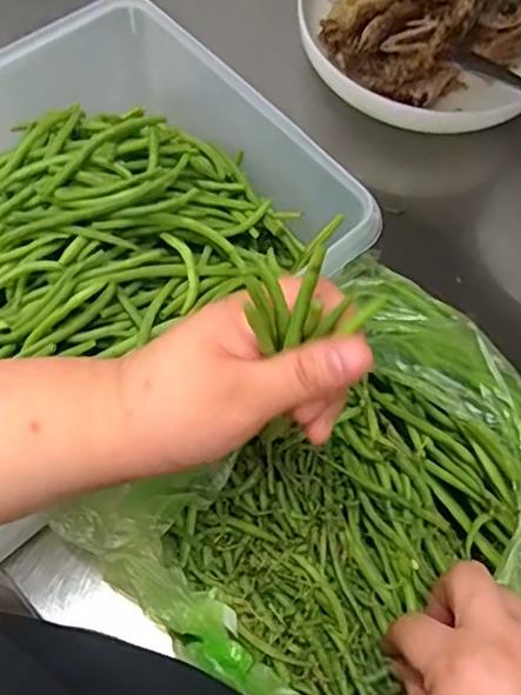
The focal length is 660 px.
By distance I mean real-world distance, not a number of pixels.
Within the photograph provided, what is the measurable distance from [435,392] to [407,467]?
0.061 meters

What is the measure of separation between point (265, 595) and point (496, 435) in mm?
158

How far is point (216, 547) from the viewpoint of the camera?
37.5 cm

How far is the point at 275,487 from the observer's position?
384 mm

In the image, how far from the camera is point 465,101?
1.879 feet

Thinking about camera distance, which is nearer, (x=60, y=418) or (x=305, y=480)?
(x=60, y=418)

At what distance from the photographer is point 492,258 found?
2.079 ft

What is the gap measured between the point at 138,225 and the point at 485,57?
37.4 cm

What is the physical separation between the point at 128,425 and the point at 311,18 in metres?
0.464

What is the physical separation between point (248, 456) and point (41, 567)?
0.147 metres

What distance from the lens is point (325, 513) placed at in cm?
38.7

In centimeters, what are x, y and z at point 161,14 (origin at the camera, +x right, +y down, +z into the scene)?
(-7.0, -23.6, 48.2)

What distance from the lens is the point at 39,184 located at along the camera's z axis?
406 mm

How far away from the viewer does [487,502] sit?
1.193 feet

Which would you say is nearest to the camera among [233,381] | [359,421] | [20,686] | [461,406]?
[20,686]

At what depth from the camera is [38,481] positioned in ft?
0.899

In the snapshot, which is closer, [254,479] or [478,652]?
[478,652]

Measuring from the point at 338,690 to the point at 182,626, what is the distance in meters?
0.092

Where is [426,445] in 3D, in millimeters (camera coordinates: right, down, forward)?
(99, 59, 391)

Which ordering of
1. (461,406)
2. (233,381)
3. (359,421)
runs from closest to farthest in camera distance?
(233,381)
(461,406)
(359,421)

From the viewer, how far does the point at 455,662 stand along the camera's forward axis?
0.275m

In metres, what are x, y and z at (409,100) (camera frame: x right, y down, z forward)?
(0.122, -0.201, 0.548)

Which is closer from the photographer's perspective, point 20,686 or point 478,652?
point 20,686
